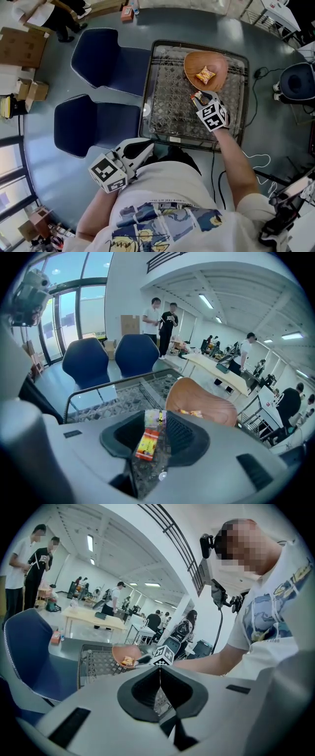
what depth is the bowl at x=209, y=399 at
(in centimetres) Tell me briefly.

That's 25.3 cm.

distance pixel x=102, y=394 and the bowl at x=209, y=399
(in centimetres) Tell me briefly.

Looks like 45.2 cm.

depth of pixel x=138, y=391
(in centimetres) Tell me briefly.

33.7 cm.

